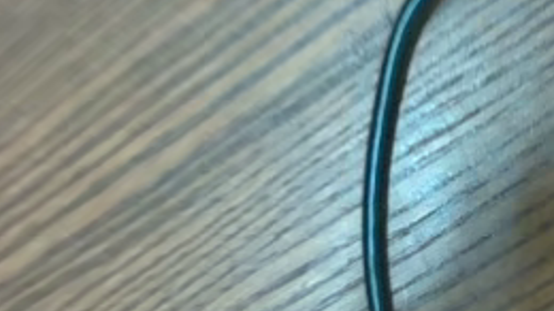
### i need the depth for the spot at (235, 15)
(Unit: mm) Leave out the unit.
156

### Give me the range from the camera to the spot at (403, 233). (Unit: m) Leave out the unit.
0.140

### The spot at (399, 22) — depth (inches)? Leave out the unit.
5.6

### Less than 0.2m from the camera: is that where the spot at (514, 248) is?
Yes

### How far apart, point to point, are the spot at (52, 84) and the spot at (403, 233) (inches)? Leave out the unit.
3.6

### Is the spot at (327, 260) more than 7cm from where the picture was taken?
Yes

